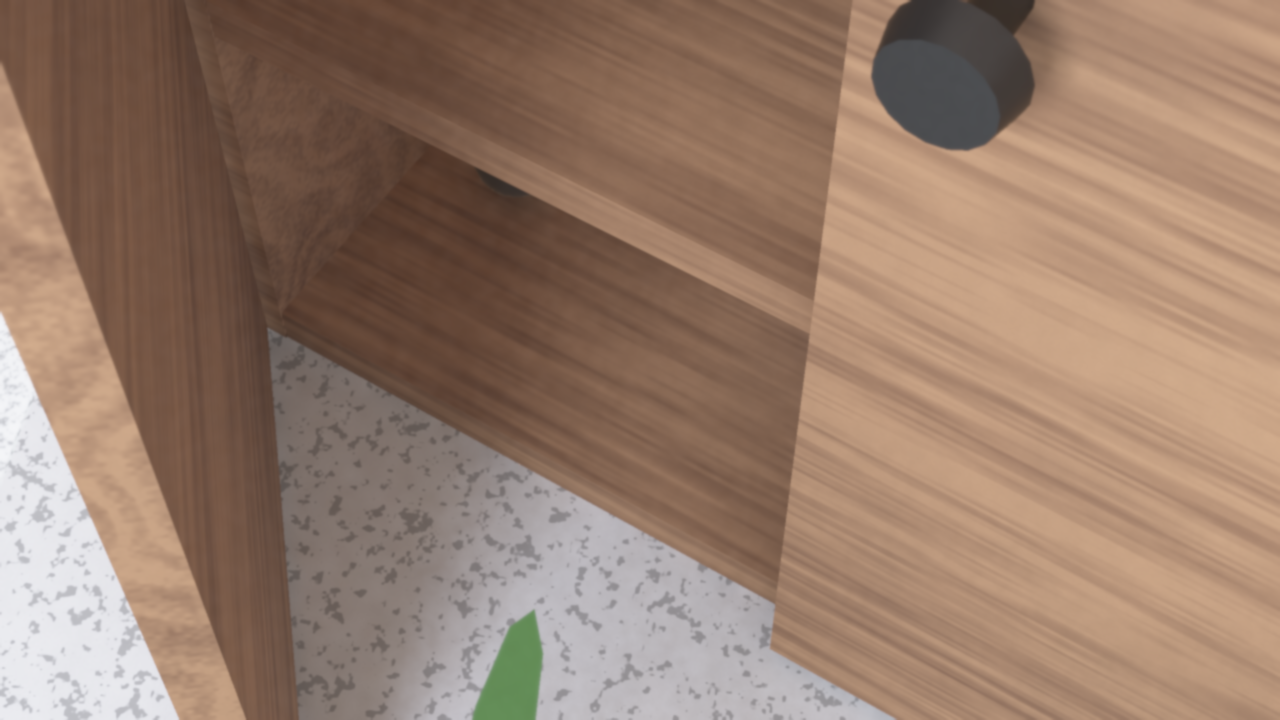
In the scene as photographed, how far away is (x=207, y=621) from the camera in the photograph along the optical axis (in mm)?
418

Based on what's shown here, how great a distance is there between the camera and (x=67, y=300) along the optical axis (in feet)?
1.063

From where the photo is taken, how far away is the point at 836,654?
57.7 centimetres

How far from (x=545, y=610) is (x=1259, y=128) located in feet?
1.042

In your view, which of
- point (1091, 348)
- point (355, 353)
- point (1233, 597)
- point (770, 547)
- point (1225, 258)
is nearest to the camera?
point (1225, 258)

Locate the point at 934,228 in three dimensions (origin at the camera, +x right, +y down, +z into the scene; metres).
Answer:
(0.060, -0.027, 0.412)

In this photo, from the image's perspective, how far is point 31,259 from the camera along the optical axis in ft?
1.031

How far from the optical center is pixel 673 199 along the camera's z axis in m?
0.499

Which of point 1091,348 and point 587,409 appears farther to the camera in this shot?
point 587,409

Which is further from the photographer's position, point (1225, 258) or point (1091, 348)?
point (1091, 348)

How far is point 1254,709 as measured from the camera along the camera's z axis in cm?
47.7

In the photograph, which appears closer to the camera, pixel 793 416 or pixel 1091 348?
pixel 1091 348

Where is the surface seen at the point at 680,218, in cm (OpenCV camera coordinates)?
(1.0, -3.4, 49.6)

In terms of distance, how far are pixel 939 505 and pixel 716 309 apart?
18.0 centimetres

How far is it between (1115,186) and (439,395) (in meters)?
0.305

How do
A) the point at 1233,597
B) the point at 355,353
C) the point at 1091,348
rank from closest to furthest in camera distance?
the point at 1091,348, the point at 1233,597, the point at 355,353

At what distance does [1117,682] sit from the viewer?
1.649ft

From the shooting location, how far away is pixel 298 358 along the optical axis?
2.164ft

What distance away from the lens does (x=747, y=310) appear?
65.5 centimetres

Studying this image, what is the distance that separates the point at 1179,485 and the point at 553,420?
245mm

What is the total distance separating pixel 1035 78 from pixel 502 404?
299 millimetres

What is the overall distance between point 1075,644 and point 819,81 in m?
0.155

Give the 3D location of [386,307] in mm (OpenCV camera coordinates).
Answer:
(-81, -17, 655)
